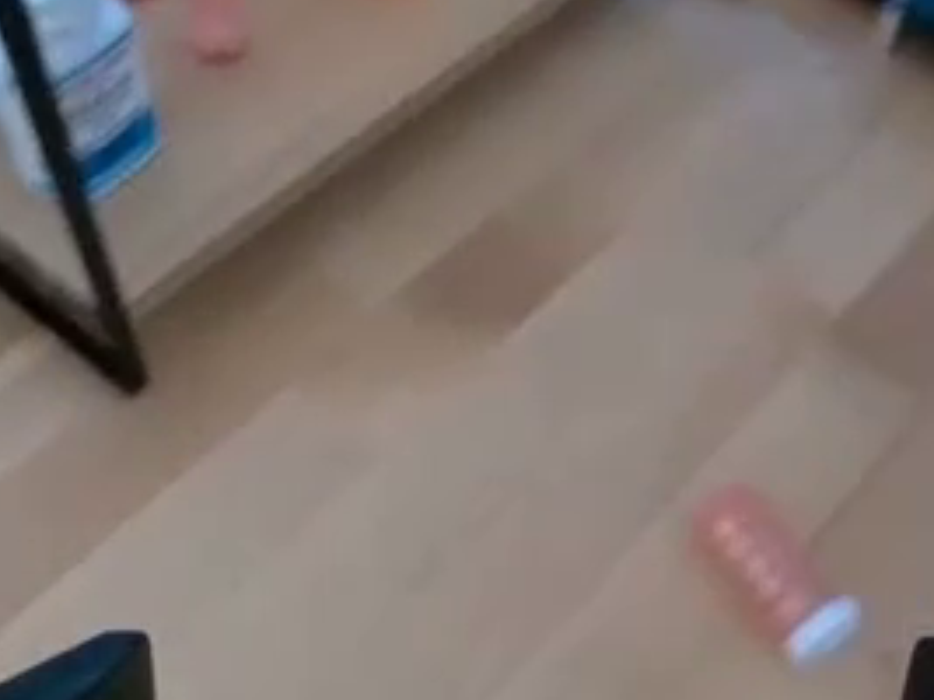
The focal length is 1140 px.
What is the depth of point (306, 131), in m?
0.45
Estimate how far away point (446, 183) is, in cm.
49.5
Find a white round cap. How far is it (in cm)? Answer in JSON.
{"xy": [827, 631], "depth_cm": 37.9}
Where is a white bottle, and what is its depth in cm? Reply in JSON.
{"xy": [82, 19], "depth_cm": 37.1}
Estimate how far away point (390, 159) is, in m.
0.50
